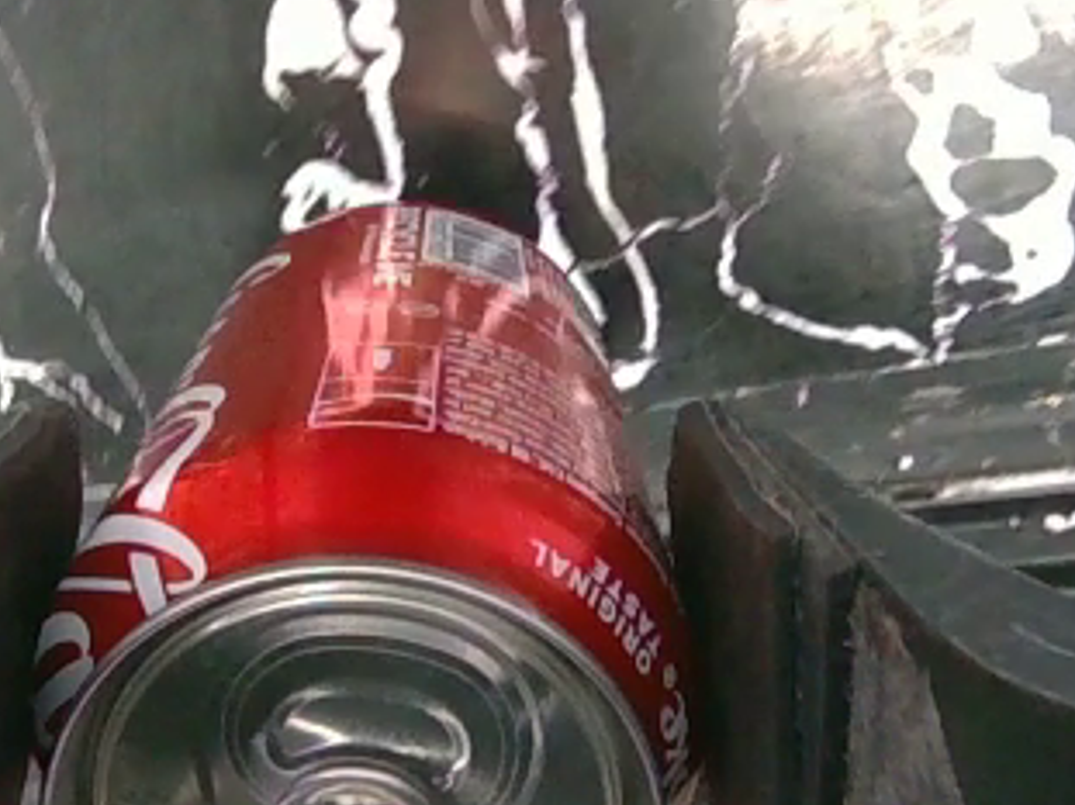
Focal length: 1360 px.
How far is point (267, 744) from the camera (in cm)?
11.4
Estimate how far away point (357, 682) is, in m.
0.112
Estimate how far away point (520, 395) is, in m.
0.135
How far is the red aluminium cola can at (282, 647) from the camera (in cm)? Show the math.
True size ≈ 5.6 cm
Edges: (41, 654), (683, 636)
Size in the image = √((683 - 41)² + (654 - 636)²) = 642 px
Depth = focal length × true size / size in the image = 1360 × 5.6 / 642 = 11.9 cm
